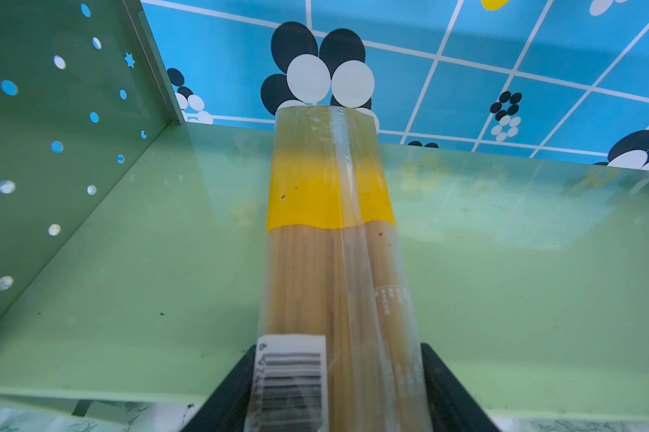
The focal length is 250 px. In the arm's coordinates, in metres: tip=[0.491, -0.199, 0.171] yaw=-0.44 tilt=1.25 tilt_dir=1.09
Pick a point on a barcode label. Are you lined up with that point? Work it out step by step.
Barcode label: at (286, 424)
Spot straight below the gripper: (336, 357)
Offset right in the image ≈ -0.015 m
Offset up in the image ≈ -0.019 m
Image right, in the arm's axes = (cos(yaw), sin(yaw)) = (cos(-0.44), sin(-0.44)) = (0.905, -0.426)
Image up, in the arm's axes = (-sin(yaw), cos(yaw)) = (0.426, 0.905)
Move = offset right × image right + offset up × image up = -0.015 × (0.905, -0.426) + (-0.019) × (0.426, 0.905) = (-0.022, -0.011) m
Goal = tip + move = (0.491, -0.199) + (-0.022, -0.011) = (0.469, -0.210) m
Length of the move = √((-0.022)² + (-0.011)²) = 0.025 m
Lined up (within 0.02 m)? 0.025 ≥ 0.02, so no
